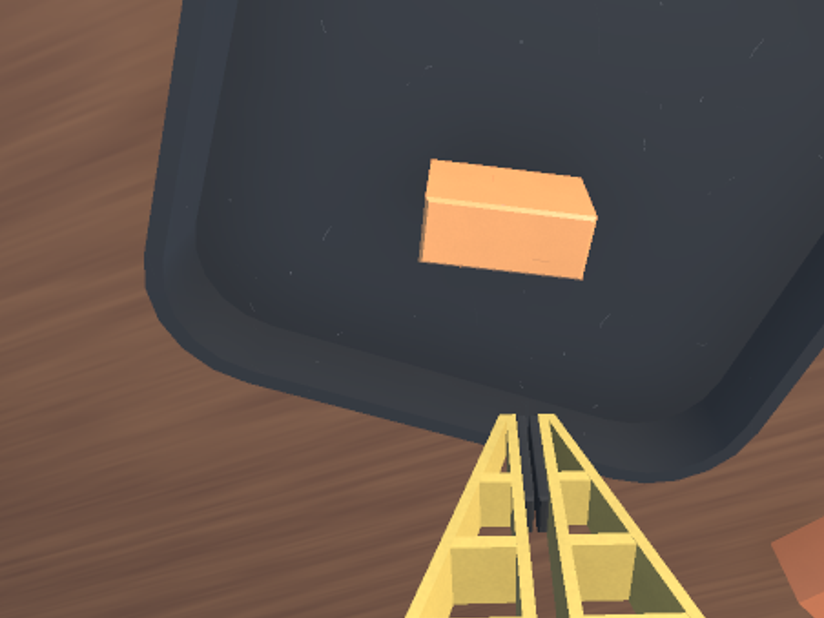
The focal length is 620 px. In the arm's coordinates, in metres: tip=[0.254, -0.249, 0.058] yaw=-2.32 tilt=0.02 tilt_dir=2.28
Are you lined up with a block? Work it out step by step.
Block: at (505, 221)
Where the gripper would land: (506, 245)
Offset right in the picture ≈ -0.001 m
Offset up in the picture ≈ 0.009 m
Picture right, in the arm's axes = (cos(yaw), sin(yaw)) = (cos(-2.32), sin(-2.32)) = (-0.681, -0.732)
Picture up, in the arm's axes = (-sin(yaw), cos(yaw)) = (0.732, -0.681)
Move = offset right × picture right + offset up × picture up = -0.001 × (-0.681, -0.732) + 0.009 × (0.732, -0.681) = (0.007, -0.005) m
Target = tip + move = (0.254, -0.249) + (0.007, -0.005) = (0.261, -0.254) m
Length of the move = √(0.007² + (-0.005)²) = 0.009 m
Lined up (within 0.02 m)? 0.009 < 0.02, so yes
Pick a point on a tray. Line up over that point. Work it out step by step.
Tray: at (555, 35)
Where the gripper would land: (506, 245)
Offset right in the picture ≈ 0.018 m
Offset up in the picture ≈ 0.060 m
Picture right, in the arm's axes = (cos(yaw), sin(yaw)) = (cos(-2.32), sin(-2.32)) = (-0.681, -0.732)
Picture up, in the arm's axes = (-sin(yaw), cos(yaw)) = (0.732, -0.681)
Move = offset right × picture right + offset up × picture up = 0.018 × (-0.681, -0.732) + 0.060 × (0.732, -0.681) = (0.032, -0.054) m
Target = tip + move = (0.254, -0.249) + (0.032, -0.054) = (0.286, -0.303) m
Length of the move = √(0.032² + (-0.054)²) = 0.063 m
Already lined up (within 0.02 m)? 0.063 ≥ 0.02, so no
